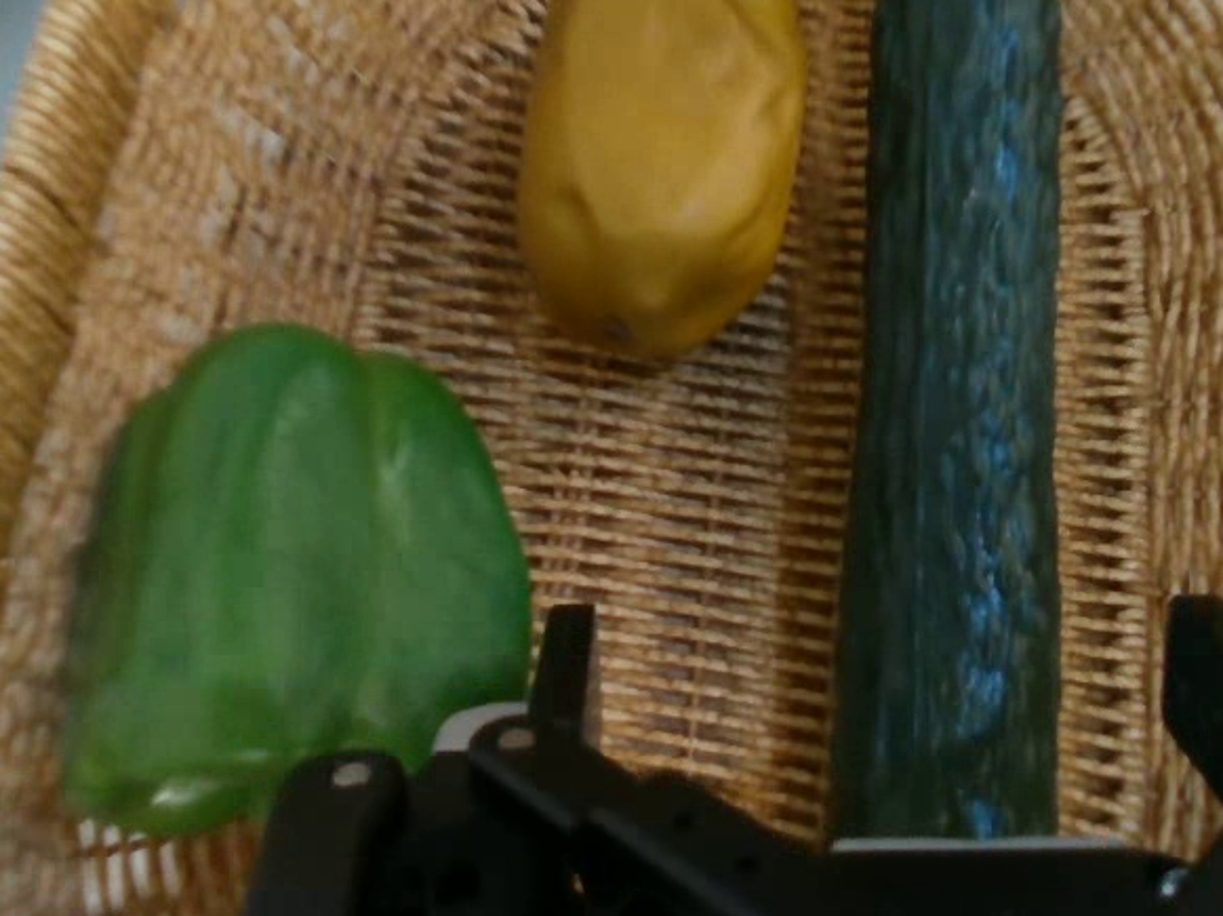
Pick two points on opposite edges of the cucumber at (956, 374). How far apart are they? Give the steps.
Actual size: about 3.4 cm
Opposite edges: (863, 372), (1053, 378)
Size in pixels = sqrt((1053 - 863)^2 + (378 - 372)^2) = 190 px
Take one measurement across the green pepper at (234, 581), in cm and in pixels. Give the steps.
Actual size: about 7.2 cm
Opposite edges: (74, 581), (529, 581)
Size in pixels = 529 - 74 = 455 px
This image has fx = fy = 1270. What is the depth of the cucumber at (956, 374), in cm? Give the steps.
Distance = focal length * actual size / size in pixels = 1270 * 3.4 / 190 = 22.7 cm
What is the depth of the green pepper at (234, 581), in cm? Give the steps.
Distance = focal length * actual size / size in pixels = 1270 * 7.2 / 455 = 20.1 cm
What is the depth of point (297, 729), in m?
0.18
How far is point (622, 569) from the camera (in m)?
0.26
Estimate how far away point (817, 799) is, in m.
0.25
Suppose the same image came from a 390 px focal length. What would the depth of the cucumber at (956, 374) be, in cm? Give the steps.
Distance = focal length * actual size / size in pixels = 390 * 3.4 / 190 = 7.0 cm
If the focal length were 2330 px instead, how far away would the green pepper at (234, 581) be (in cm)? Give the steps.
Distance = focal length * actual size / size in pixels = 2330 * 7.2 / 455 = 36.9 cm
